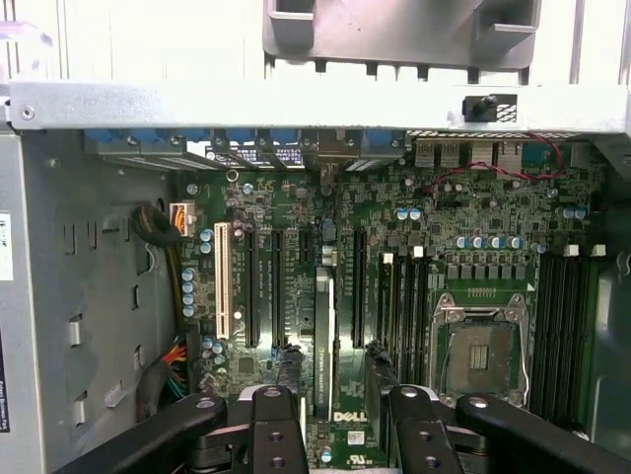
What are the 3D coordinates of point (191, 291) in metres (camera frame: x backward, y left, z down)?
(-0.294, 0.093, 0.038)

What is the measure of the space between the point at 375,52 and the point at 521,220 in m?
0.17

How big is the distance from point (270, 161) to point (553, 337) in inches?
9.94

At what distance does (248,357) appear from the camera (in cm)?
30.2

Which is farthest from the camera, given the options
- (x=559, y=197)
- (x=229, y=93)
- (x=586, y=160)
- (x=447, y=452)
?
(x=559, y=197)

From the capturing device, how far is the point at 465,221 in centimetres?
29.2

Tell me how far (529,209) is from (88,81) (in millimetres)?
291

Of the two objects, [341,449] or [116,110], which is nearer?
[116,110]

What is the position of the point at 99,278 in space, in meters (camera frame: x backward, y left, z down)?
(-0.198, 0.111, 0.019)

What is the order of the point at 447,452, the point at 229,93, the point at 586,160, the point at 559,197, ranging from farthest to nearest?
1. the point at 559,197
2. the point at 586,160
3. the point at 229,93
4. the point at 447,452

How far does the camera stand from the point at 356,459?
12.30 inches

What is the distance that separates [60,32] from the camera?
0.970ft

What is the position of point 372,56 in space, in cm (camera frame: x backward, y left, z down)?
(-29.5, -4.4, -14.1)

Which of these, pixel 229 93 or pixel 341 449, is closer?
pixel 229 93

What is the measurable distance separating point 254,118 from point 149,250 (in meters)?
0.15

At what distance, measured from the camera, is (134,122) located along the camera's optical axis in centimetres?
13.9

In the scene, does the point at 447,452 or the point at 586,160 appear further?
the point at 586,160

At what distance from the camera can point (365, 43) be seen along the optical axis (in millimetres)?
294

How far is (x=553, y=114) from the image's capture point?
13.9 centimetres

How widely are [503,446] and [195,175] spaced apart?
258mm

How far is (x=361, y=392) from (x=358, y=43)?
27.0 centimetres

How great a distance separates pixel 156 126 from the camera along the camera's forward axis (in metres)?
0.14

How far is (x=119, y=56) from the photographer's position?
0.30 metres
